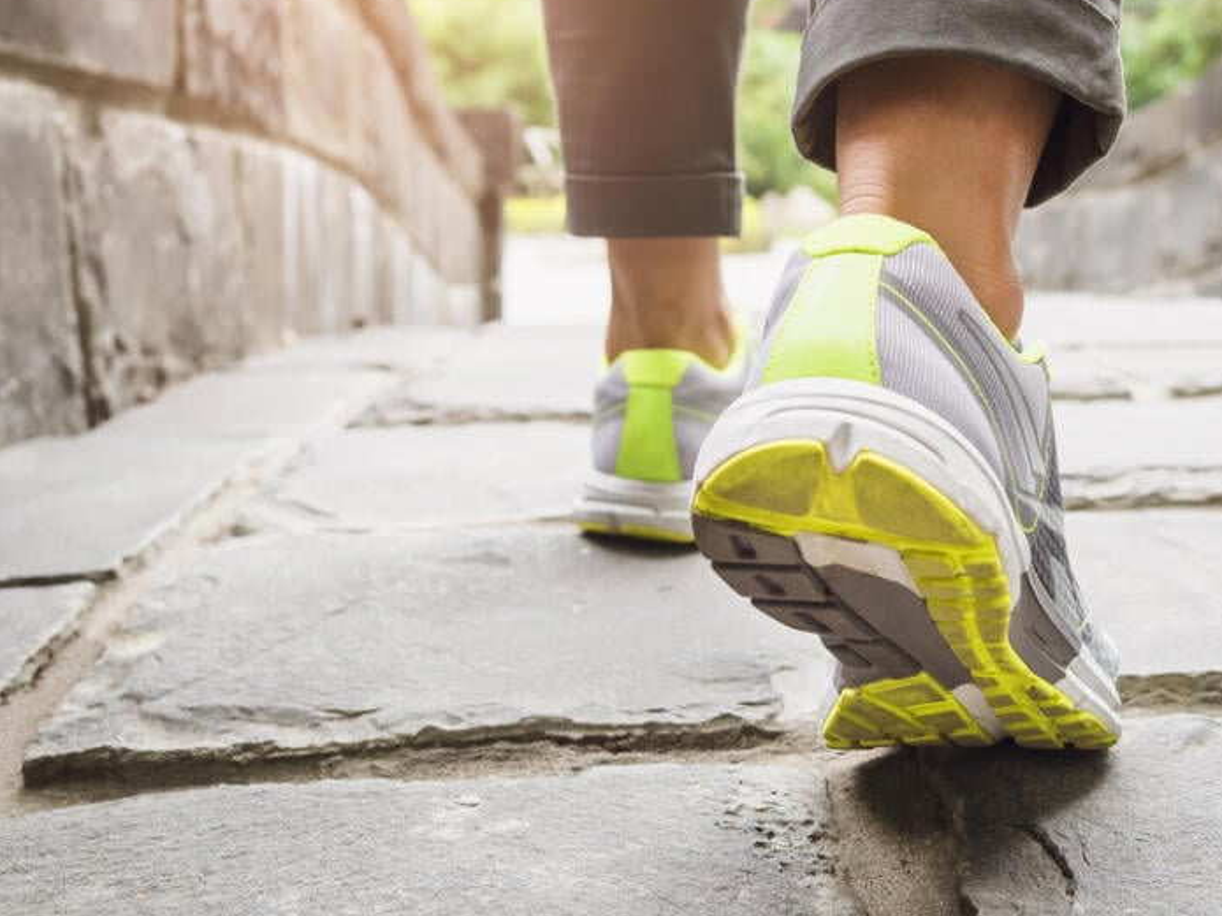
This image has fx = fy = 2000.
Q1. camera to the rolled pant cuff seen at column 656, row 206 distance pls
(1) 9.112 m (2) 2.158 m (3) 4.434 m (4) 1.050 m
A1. (4)

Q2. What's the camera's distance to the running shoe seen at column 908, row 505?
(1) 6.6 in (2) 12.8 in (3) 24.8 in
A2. (3)

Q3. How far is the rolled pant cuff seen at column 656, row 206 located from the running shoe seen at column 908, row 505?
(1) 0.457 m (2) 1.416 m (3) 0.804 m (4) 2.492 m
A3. (1)

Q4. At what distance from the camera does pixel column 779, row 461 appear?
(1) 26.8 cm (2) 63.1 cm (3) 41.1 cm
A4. (2)

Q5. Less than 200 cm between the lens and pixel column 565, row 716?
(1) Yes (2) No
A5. (1)

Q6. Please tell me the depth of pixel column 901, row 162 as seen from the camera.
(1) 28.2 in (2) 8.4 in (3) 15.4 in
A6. (1)

